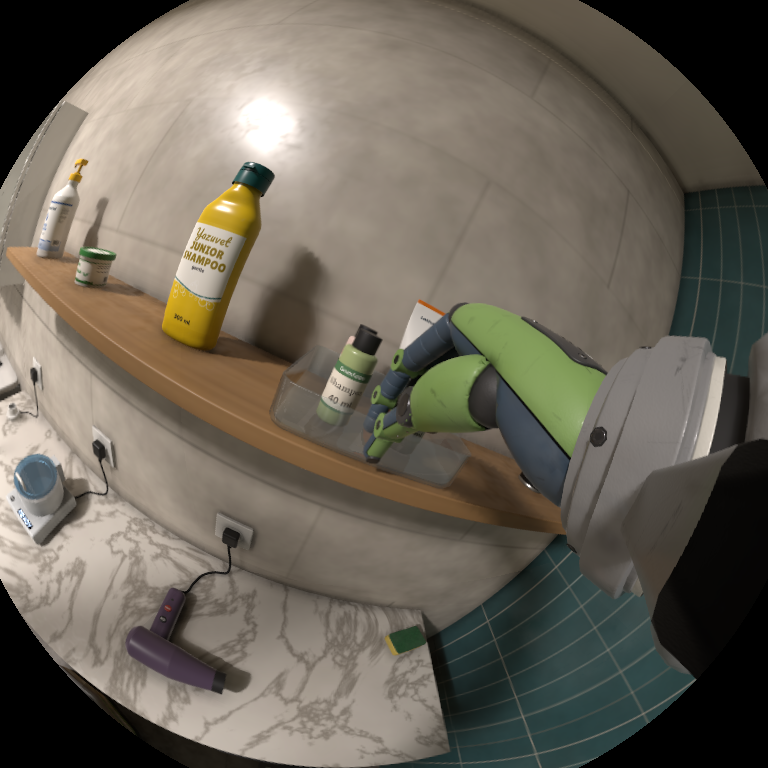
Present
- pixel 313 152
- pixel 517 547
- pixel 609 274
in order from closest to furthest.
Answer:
pixel 313 152 → pixel 609 274 → pixel 517 547

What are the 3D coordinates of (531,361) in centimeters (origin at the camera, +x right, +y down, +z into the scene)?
(4.1, -0.6, 6.3)

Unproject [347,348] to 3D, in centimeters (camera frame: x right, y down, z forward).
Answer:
(-3.0, -2.9, 21.0)

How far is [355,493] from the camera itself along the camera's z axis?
0.41m

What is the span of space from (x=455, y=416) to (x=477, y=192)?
37.2 cm

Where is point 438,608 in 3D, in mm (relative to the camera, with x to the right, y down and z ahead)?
(168, 694, 578)

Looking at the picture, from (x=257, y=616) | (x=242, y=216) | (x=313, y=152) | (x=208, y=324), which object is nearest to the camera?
(x=242, y=216)

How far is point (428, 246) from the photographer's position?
31.2 cm

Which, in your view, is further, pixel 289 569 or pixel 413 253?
pixel 289 569

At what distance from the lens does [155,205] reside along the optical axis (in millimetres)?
241

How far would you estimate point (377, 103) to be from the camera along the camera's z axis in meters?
0.23

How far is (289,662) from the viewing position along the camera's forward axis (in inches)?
11.48

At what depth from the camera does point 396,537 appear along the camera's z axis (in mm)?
452

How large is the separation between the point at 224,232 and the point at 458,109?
0.41 metres

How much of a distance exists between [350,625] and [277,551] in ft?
0.94

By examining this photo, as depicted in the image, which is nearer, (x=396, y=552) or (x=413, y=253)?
(x=413, y=253)

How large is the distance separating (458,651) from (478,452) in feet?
2.76

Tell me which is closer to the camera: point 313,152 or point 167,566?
point 313,152

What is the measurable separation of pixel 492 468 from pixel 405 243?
0.33 meters

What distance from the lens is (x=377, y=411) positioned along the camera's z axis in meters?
0.18

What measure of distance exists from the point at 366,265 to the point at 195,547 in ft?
2.42

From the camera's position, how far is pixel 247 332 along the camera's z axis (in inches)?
12.77

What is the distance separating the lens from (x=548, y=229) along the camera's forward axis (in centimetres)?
30.9
